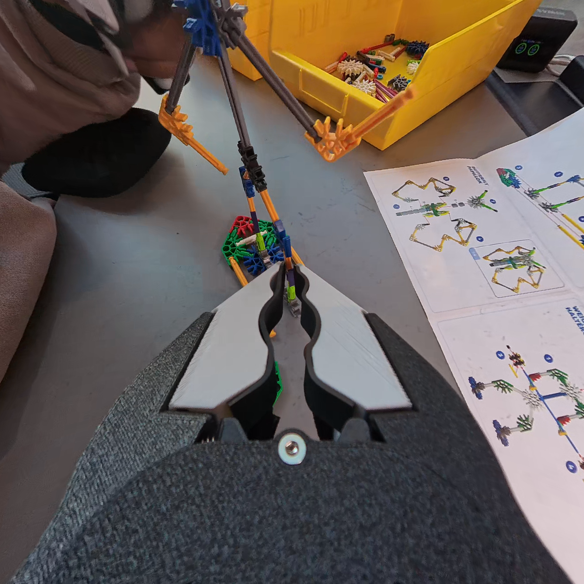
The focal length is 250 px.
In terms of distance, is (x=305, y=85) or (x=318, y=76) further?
(x=305, y=85)

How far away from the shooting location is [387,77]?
15.00 inches

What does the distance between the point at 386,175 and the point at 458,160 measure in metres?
0.096

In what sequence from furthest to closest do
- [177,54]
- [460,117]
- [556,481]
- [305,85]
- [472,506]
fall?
[460,117] > [305,85] > [177,54] > [556,481] > [472,506]

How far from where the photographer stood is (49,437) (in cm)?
17.0

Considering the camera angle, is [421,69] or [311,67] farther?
[311,67]

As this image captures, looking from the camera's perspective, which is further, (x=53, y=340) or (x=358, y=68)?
(x=358, y=68)

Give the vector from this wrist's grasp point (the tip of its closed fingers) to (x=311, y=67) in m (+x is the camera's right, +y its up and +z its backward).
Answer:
(0.024, 0.259, -0.146)

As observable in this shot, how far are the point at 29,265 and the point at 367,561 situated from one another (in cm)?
29.9

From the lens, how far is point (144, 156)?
274 millimetres

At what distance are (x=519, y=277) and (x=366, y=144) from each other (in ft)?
0.751

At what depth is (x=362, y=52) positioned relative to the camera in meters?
0.411

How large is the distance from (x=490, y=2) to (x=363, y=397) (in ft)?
1.875

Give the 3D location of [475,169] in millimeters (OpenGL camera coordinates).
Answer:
(220, 148, -295)

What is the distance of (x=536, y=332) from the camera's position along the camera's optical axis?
207 mm

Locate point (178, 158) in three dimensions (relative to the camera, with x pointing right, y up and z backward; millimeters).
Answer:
(-139, 163, -299)

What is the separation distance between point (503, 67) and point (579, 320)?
0.449 metres

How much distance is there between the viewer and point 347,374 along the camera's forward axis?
0.237 ft

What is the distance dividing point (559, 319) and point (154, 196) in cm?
41.1

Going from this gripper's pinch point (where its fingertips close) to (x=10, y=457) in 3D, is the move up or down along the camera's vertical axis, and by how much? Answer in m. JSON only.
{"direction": "down", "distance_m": 0.126}

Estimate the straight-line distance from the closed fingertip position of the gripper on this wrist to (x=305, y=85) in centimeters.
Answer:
29.6

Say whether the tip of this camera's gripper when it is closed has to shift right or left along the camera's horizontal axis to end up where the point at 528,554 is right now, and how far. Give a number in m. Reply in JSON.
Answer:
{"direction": "right", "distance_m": 0.040}

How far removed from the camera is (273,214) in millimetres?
128

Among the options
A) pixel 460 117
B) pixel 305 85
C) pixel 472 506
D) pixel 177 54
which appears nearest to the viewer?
pixel 472 506

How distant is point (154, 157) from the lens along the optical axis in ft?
0.926

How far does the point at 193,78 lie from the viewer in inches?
14.98

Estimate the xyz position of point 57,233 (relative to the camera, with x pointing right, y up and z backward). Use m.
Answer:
(-0.237, 0.059, -0.248)
